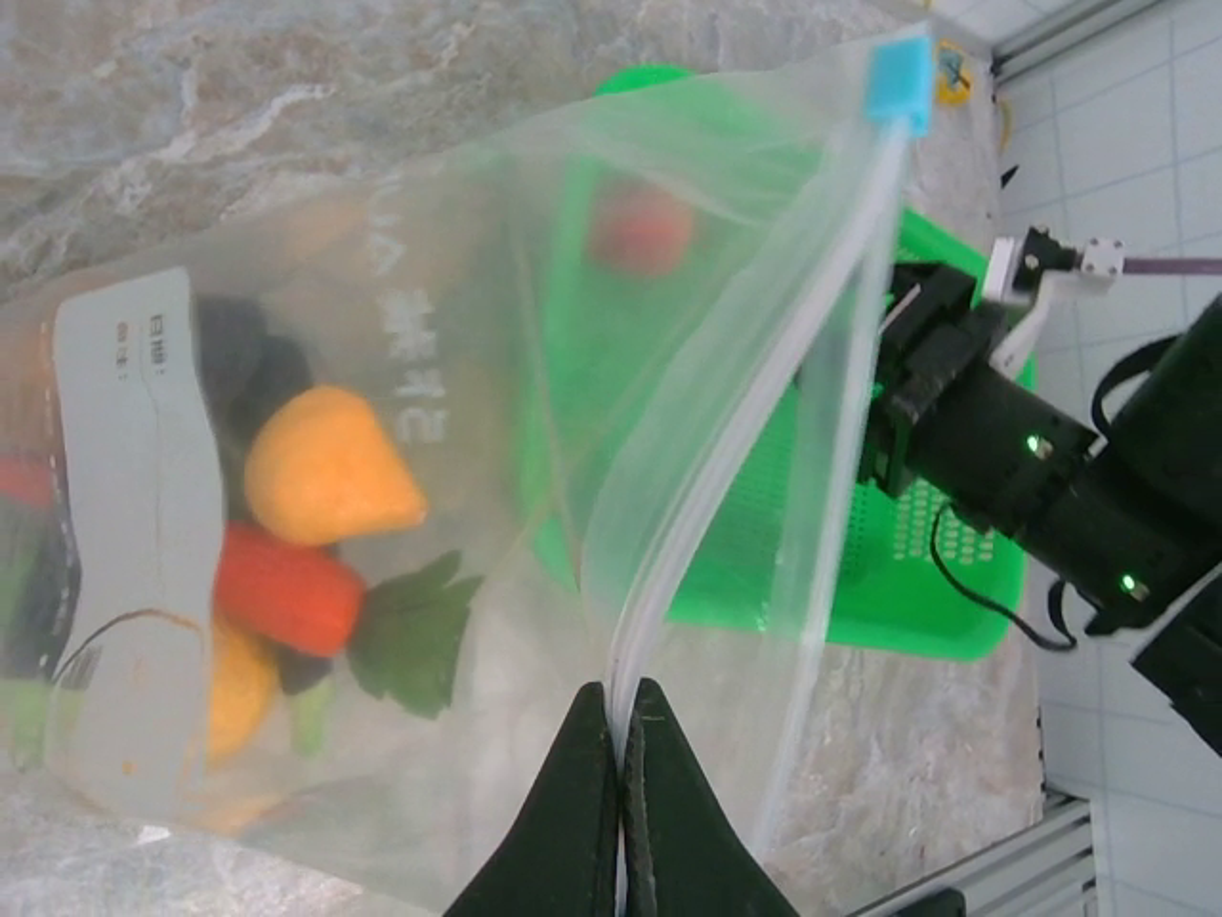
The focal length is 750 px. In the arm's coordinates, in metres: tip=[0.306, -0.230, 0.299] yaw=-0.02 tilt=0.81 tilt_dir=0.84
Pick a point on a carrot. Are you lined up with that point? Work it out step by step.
Carrot: at (287, 589)
Spot straight below the gripper: (260, 593)
Error right in the image ≈ 0.011 m
Error up in the image ≈ 0.001 m
Image right, in the arm's axes = (cos(yaw), sin(yaw)) = (cos(-0.02), sin(-0.02)) = (1.000, -0.020)
Image up, in the arm's axes = (-sin(yaw), cos(yaw)) = (0.020, 1.000)
Move = error right × image right + error up × image up = 0.011 × (1.000, -0.020) + 0.001 × (0.020, 1.000) = (0.011, 0.001) m
Target = tip + move = (0.306, -0.230) + (0.011, 0.001) = (0.317, -0.229) m
Distance to move = √(0.011² + 0.001²) = 0.011 m
Lined up (within 0.02 m)? 0.011 < 0.02, so yes
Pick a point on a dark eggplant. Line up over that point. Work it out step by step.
Dark eggplant: at (249, 354)
Spot straight below the gripper: (260, 593)
Error right in the image ≈ -0.006 m
Error up in the image ≈ 0.107 m
Image right, in the arm's axes = (cos(yaw), sin(yaw)) = (cos(-0.02), sin(-0.02)) = (1.000, -0.020)
Image up, in the arm's axes = (-sin(yaw), cos(yaw)) = (0.020, 1.000)
Move = error right × image right + error up × image up = -0.006 × (1.000, -0.020) + 0.107 × (0.020, 1.000) = (-0.004, 0.107) m
Target = tip + move = (0.306, -0.230) + (-0.004, 0.107) = (0.302, -0.123) m
Distance to move = √((-0.004)² + 0.107²) = 0.107 m
Already lined up (within 0.02 m)? 0.107 ≥ 0.02, so no
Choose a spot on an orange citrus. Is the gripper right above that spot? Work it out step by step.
Orange citrus: at (325, 465)
Spot straight below the gripper: (260, 593)
Error right in the image ≈ 0.023 m
Error up in the image ≈ 0.055 m
Image right, in the arm's axes = (cos(yaw), sin(yaw)) = (cos(-0.02), sin(-0.02)) = (1.000, -0.020)
Image up, in the arm's axes = (-sin(yaw), cos(yaw)) = (0.020, 1.000)
Move = error right × image right + error up × image up = 0.023 × (1.000, -0.020) + 0.055 × (0.020, 1.000) = (0.024, 0.055) m
Target = tip + move = (0.306, -0.230) + (0.024, 0.055) = (0.330, -0.175) m
Distance to move = √(0.024² + 0.055²) = 0.060 m
Lined up (within 0.02 m)? 0.060 ≥ 0.02, so no
